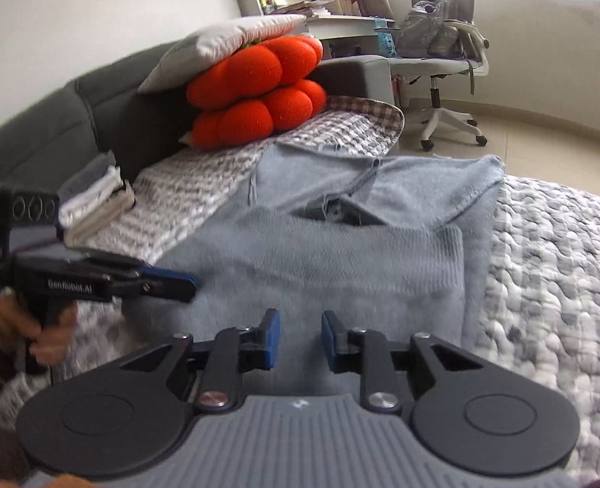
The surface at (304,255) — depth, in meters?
Estimated at 0.230 meters.

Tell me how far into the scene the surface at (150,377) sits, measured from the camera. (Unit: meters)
Its depth is about 0.060 meters.

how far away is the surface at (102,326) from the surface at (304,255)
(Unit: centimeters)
Estimated: 22.6 centimeters.

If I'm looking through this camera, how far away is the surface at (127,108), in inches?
It's 26.9 inches away.

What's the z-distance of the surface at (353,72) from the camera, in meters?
Its depth is about 0.660 meters.

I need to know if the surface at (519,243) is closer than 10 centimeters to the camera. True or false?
false

